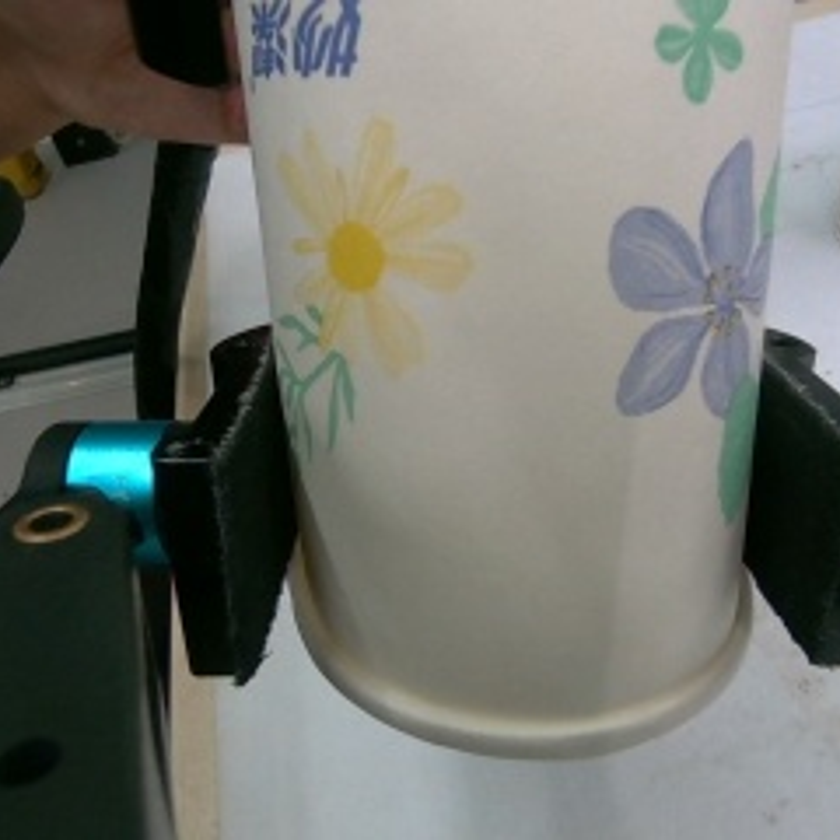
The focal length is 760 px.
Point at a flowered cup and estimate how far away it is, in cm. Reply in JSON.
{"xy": [519, 148], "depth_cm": 6.7}
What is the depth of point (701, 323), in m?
0.075
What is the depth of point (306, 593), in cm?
9.7
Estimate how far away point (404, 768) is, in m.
0.183
